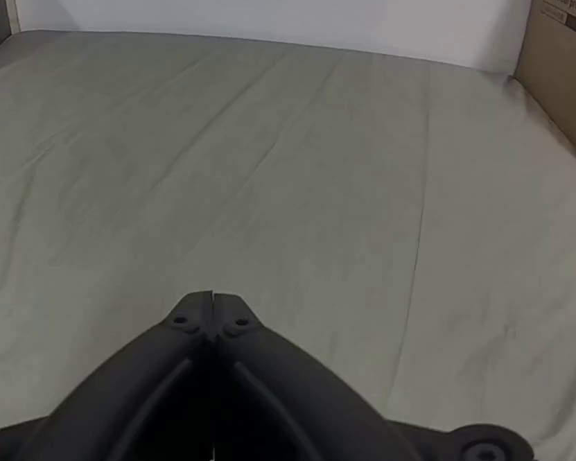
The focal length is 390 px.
Tell me the distance from the viewpoint to the point at 109,163. (in m) Use a full sentence.
The estimated depth of the point at 109,163 from the camera is 0.474 m.

Quick one: depth of the point at 423,273? (in m) Use a full sentence.
From where the picture was taken, the point at 423,273 is about 0.405 m away.

Which is farther from the spot the photo was taken from, the point at 68,437 or the point at 456,427? Use a full sentence.
Between the point at 68,437 and the point at 456,427, the one lying at greater depth is the point at 456,427.

